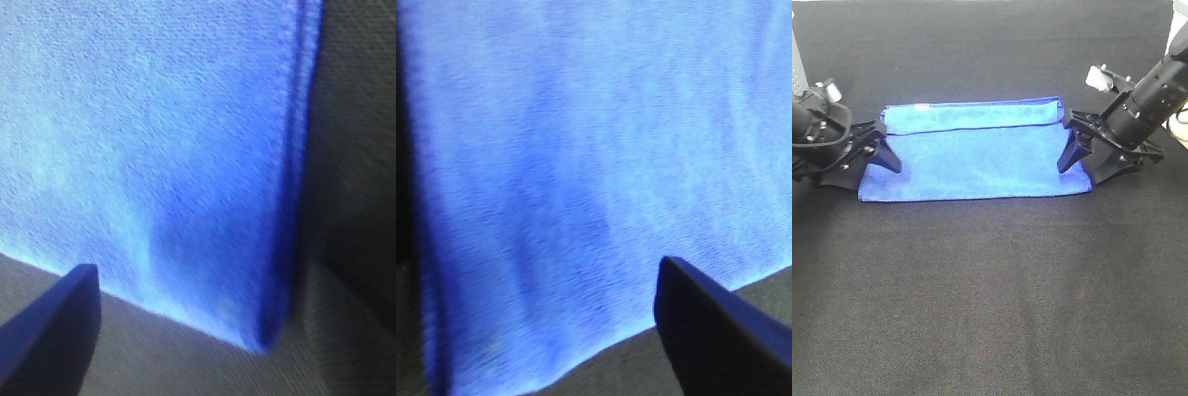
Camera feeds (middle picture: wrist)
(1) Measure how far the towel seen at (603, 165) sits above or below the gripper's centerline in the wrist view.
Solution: Up by 2.2 centimetres.
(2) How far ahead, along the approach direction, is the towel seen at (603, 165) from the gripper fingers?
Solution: Around 4.6 centimetres.
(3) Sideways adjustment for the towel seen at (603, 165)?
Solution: Right by 2.7 centimetres.
